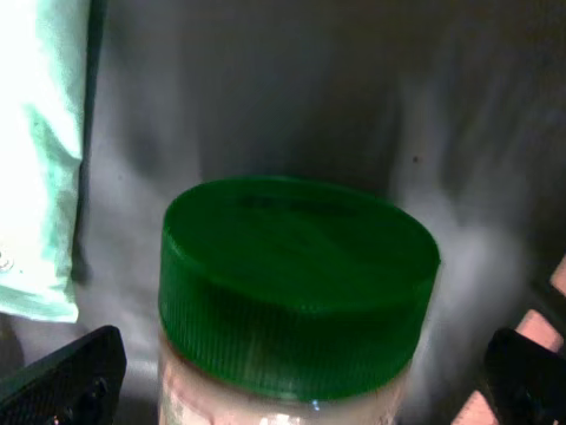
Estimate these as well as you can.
In the camera's view, which direction should the gripper travel to get farther from the teal packet located at (5, 46), right or left?
right
Which direction, left or right, do you sweep the teal packet located at (5, 46) to get it farther from the gripper, as the camera sees it?
left
